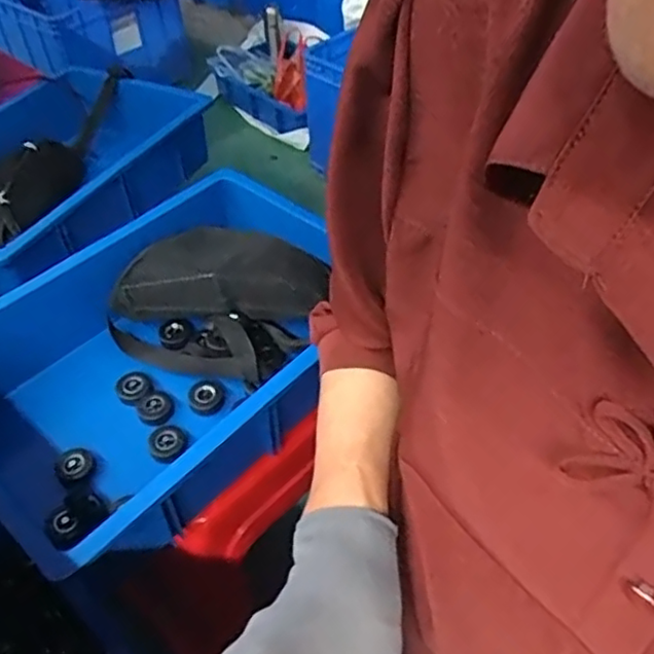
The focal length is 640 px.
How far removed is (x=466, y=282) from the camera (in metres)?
0.261

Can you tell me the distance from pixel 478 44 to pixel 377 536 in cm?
23.5

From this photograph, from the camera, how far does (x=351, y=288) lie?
370 mm

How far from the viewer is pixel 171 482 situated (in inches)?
20.61

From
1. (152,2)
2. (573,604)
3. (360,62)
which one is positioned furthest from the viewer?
(152,2)

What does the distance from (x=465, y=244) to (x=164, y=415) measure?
503 mm

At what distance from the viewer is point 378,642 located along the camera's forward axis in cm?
30.4

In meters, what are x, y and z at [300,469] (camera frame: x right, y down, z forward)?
(-0.029, 0.158, 0.713)

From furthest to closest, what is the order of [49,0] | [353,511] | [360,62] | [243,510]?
1. [49,0]
2. [243,510]
3. [353,511]
4. [360,62]

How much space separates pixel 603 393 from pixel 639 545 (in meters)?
0.058

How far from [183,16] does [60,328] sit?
1.745 m

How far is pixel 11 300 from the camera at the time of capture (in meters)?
0.656

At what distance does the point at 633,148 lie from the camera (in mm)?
179

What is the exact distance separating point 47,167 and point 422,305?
89.2 centimetres

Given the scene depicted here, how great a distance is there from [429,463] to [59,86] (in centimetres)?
102.4

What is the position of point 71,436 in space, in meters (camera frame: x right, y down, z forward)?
(-0.310, 0.133, 0.779)

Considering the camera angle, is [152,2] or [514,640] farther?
[152,2]

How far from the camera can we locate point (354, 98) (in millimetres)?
298

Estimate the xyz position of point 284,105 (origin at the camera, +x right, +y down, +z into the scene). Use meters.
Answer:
(-0.125, -0.649, 1.884)

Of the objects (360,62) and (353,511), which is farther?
(353,511)

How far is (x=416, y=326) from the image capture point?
337 mm

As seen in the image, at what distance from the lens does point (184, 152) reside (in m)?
1.006

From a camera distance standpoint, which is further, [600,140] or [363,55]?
[363,55]
